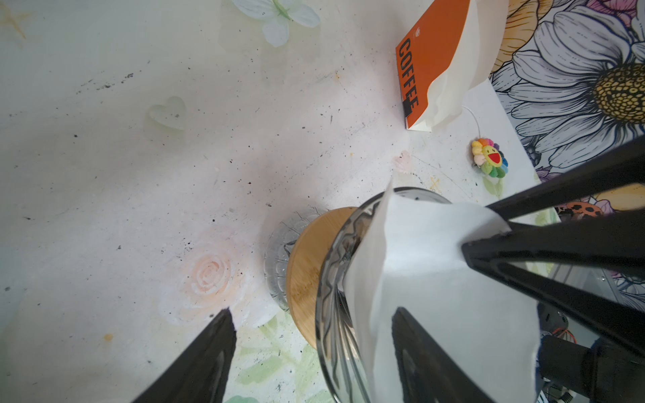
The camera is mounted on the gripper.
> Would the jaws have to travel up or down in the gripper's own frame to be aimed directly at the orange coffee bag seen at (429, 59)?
Up.
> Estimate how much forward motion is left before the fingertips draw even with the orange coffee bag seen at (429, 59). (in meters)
0.268 meters.
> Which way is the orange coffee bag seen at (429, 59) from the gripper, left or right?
Right.
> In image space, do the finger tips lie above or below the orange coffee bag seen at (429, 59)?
Below.
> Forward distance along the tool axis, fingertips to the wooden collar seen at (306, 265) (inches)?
2.1 inches.
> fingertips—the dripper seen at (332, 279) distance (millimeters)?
19 millimeters.
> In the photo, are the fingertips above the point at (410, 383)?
Yes.
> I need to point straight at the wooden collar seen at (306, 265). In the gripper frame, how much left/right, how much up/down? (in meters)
Left: 0.004 meters, then down: 0.021 meters.
